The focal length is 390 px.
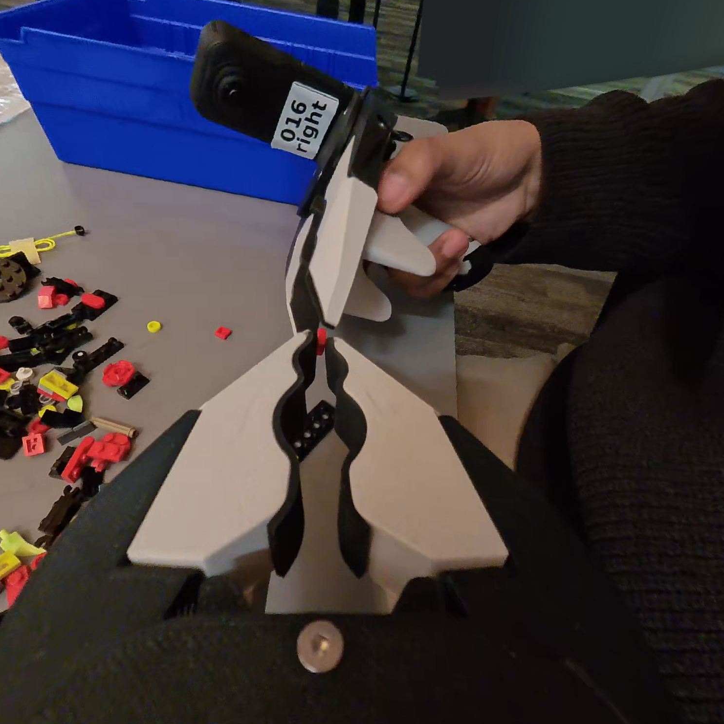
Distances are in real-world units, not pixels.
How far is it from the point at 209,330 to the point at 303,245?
0.095 metres

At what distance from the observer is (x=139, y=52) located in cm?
28.1

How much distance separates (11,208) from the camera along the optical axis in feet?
0.987

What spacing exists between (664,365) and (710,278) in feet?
0.284

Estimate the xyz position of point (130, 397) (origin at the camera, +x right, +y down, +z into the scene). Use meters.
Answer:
(-0.132, 0.020, 0.209)

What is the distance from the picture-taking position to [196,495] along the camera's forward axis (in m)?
0.071

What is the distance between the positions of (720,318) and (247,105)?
0.284 metres

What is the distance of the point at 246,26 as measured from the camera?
430 millimetres

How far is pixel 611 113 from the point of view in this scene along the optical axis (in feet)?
0.876

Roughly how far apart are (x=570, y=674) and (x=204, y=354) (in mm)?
232

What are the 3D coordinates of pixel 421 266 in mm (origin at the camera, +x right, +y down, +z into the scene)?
(26, -44, 188)

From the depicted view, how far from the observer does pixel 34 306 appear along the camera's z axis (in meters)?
0.239

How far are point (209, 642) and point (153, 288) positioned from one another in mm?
273

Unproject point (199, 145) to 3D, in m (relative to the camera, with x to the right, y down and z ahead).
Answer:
(-0.142, -0.185, 0.334)

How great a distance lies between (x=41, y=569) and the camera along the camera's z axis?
0.056 meters

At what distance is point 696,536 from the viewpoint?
0.157m

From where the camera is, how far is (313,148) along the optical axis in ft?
0.842
